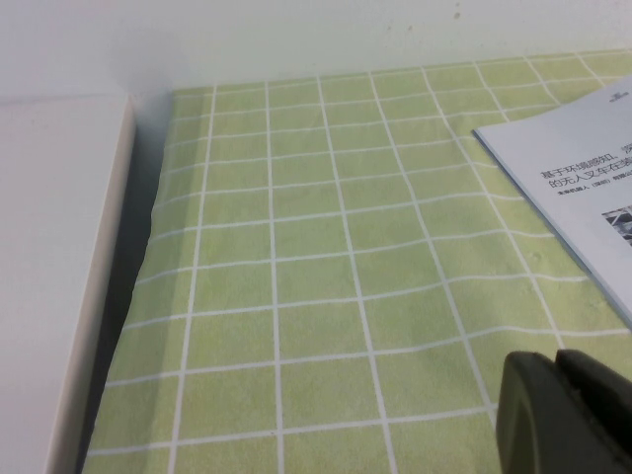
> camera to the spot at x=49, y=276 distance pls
0.391 m
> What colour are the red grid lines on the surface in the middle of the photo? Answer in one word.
White
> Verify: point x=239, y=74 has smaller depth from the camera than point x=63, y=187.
No
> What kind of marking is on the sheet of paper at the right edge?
Printed Chinese text
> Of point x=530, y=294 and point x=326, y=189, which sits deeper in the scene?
Point x=326, y=189
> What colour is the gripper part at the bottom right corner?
Dark grey or black
